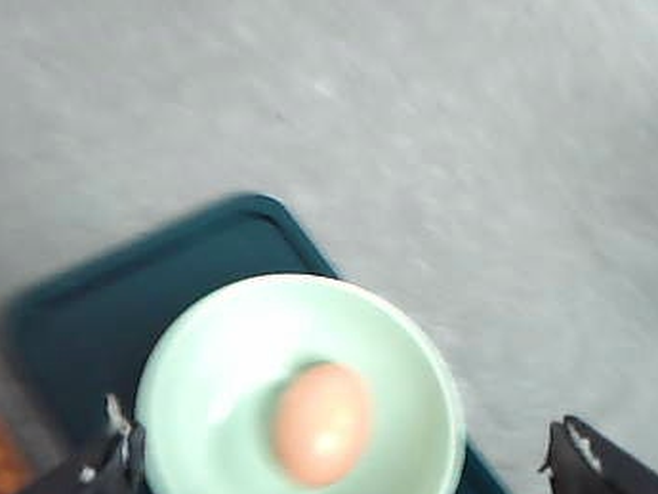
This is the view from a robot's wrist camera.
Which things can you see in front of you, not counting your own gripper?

I can see a pale green bowl with an egg-like object in it, a dark teal tray or board, and a light grey surface.

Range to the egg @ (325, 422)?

40.4 cm

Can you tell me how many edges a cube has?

Twelve edges

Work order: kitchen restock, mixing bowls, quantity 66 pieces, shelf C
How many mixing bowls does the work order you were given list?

The work order lists 66 pieces.

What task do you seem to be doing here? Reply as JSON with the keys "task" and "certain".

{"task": "picking up or placing a bowl with an egg-like object in it on a dark teal tray", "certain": false}

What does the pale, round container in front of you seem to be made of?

Plastic, or possibly ceramic

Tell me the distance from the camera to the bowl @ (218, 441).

41.3 cm

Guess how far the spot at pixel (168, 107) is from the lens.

52.4 cm

